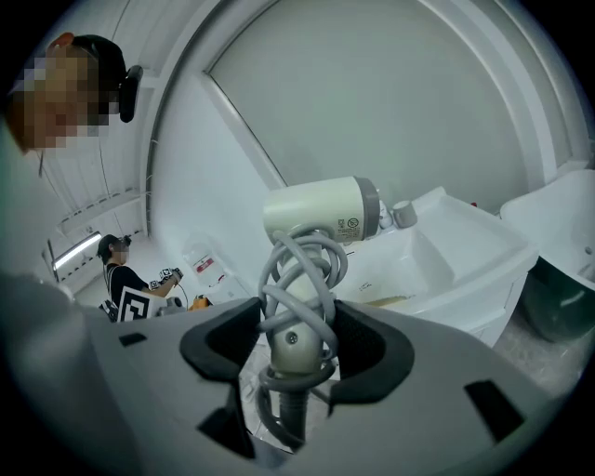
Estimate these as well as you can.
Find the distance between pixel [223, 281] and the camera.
About 51.5 in from the camera.
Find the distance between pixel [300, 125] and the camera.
About 27.2 in from the camera.
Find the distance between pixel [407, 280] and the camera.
About 16.4 in from the camera.
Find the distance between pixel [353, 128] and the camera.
About 23.6 in from the camera.
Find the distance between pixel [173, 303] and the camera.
About 6.7 in from the camera.
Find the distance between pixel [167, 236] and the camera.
About 73.3 in from the camera.
